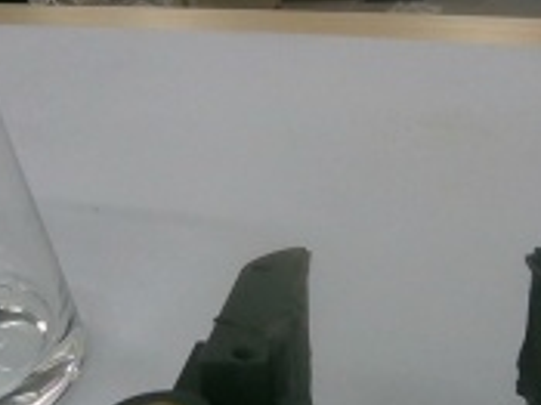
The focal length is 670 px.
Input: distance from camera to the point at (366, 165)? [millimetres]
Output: The camera is 284 millimeters from the point at (366, 165).
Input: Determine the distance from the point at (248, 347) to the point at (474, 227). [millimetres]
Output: Around 183 millimeters, point to point.
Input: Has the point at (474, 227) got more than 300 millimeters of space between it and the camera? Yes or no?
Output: No.
